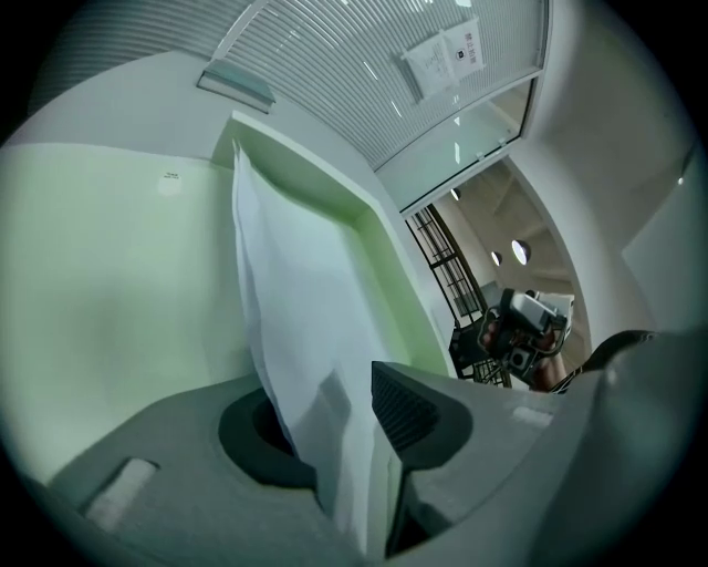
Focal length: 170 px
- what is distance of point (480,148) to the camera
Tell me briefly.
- The depth is 46.8 inches.
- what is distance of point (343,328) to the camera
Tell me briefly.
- The depth is 6.0 inches.
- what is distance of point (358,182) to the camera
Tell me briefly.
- The depth is 18.9 inches.
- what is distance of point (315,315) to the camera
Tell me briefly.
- The depth is 5.4 inches.
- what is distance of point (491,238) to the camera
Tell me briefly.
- The depth is 165.2 inches.
